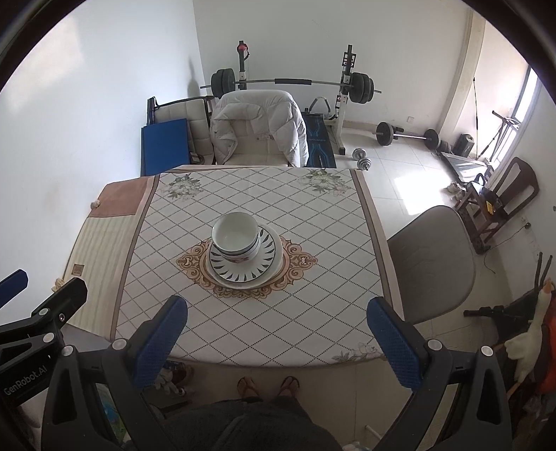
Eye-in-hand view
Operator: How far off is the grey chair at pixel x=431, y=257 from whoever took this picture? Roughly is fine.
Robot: Roughly 0.62m
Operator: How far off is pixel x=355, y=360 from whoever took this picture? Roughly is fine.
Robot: Roughly 0.44m
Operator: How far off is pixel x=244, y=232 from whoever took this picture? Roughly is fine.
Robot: Roughly 0.53m
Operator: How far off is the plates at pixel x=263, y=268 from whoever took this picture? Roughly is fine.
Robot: Roughly 0.55m
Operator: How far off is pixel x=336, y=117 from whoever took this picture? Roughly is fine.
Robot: Roughly 2.16m
